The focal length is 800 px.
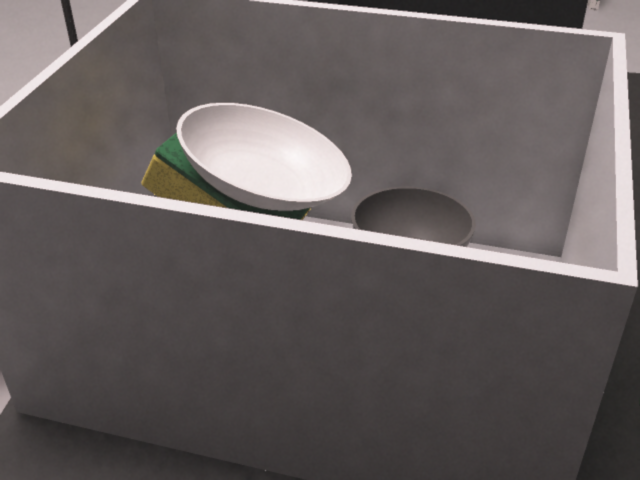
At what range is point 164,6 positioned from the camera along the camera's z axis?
0.693 meters

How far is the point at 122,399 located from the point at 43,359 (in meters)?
0.061

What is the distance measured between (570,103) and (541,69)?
3.8 cm

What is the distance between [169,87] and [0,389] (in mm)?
984

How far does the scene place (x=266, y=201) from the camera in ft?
1.698

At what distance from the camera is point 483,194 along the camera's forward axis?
722mm

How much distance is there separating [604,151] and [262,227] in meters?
0.252

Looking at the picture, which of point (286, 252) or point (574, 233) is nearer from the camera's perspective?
point (286, 252)

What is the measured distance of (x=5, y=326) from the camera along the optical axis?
544 mm

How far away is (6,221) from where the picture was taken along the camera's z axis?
0.479 metres

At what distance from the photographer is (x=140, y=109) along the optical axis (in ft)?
2.315

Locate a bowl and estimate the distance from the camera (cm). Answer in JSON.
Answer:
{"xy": [262, 156], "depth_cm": 60.5}

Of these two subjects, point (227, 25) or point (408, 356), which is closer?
point (408, 356)

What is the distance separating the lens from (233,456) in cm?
56.5

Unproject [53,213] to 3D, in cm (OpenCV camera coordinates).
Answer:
(-15.5, -1.5, 46.3)

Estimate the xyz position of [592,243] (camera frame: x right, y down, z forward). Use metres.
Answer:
(0.176, 0.002, 0.517)

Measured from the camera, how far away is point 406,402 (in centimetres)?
48.0
